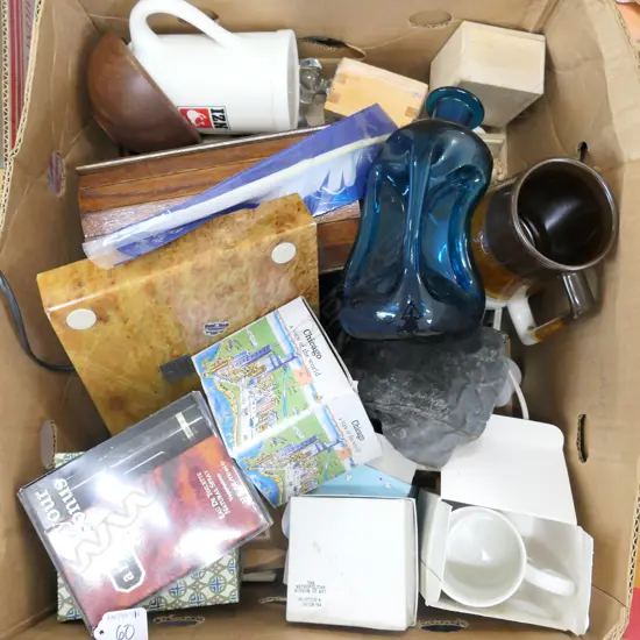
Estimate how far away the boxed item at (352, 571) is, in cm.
68.3
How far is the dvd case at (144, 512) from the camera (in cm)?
67.0
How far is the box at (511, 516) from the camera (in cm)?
69.0
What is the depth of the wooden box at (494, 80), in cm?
68.0
